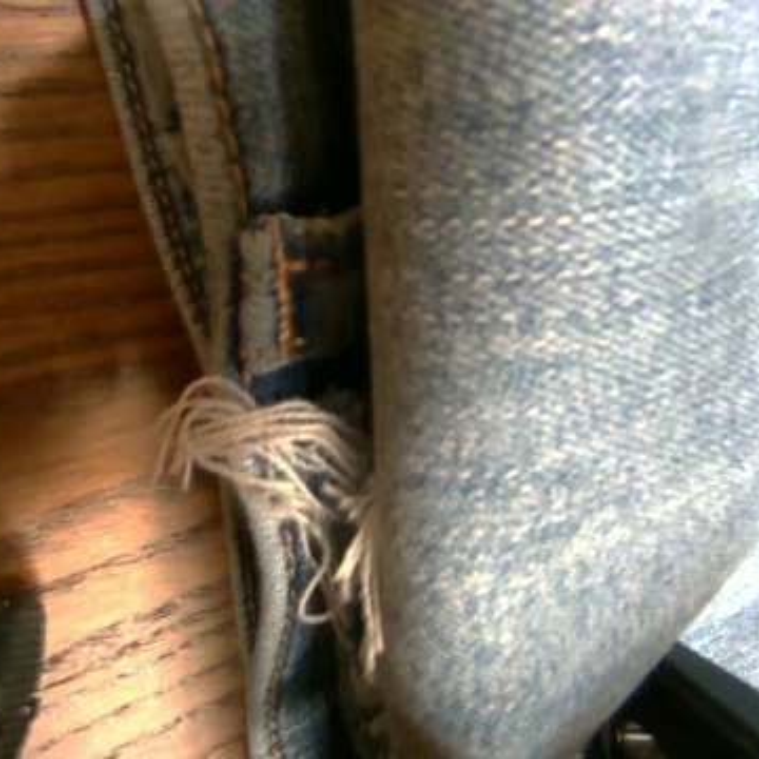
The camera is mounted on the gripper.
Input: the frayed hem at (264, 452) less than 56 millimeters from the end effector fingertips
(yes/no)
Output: yes
